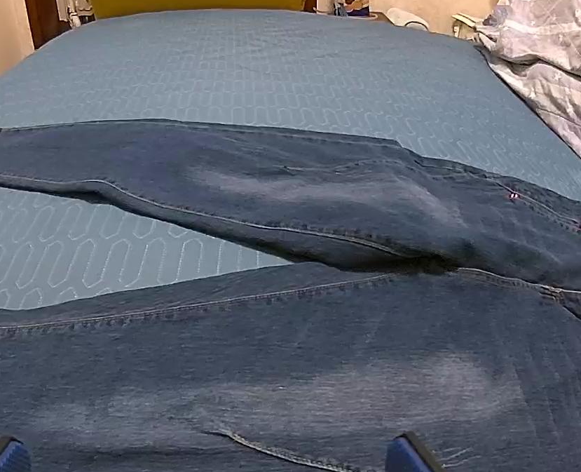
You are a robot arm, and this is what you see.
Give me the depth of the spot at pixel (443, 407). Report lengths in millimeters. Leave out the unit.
306
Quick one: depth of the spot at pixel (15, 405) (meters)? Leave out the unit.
0.263
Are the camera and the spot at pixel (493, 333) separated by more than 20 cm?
yes
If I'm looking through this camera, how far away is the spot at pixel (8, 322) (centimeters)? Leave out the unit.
32.0
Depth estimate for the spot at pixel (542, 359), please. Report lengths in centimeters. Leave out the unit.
34.2
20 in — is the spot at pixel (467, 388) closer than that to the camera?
yes
